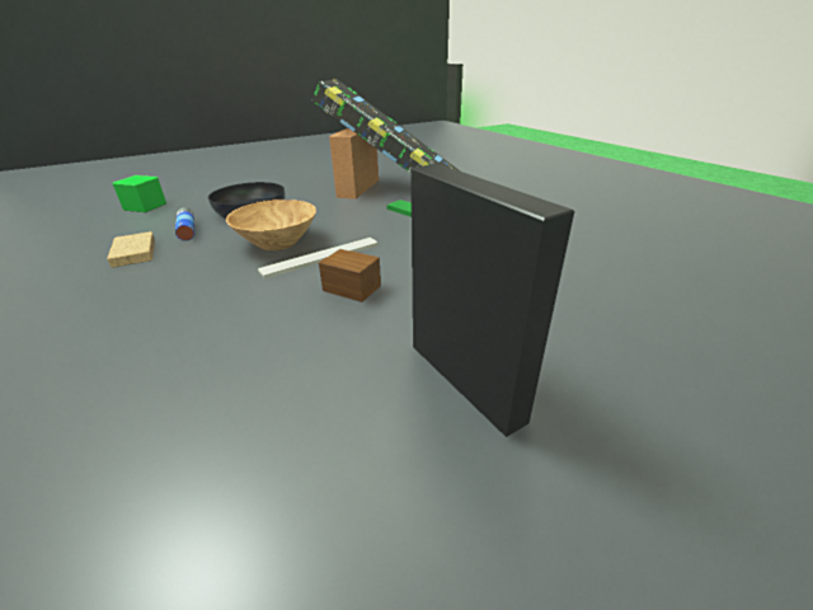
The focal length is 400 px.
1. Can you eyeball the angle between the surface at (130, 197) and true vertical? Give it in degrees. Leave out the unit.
0
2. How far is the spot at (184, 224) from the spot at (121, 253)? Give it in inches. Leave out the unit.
3.0
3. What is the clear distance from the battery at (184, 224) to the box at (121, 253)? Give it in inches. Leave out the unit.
1.0
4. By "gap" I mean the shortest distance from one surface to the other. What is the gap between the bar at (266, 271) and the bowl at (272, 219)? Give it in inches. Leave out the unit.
1.1
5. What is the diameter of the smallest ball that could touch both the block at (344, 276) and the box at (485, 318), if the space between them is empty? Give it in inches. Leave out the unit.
3.2
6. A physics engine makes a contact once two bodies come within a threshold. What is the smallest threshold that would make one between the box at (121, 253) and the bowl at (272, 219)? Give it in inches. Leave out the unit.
3.6
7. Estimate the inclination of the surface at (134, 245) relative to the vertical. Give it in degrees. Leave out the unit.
90
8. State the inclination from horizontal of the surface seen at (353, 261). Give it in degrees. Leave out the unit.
0
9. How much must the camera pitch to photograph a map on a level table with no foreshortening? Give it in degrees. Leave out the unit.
57
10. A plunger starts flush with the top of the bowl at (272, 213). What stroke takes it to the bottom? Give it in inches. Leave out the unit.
1.3
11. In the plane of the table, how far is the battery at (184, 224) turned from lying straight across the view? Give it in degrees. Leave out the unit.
66
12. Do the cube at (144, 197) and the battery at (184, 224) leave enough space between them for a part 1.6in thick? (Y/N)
Y.
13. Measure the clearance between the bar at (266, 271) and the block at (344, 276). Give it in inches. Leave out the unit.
1.7
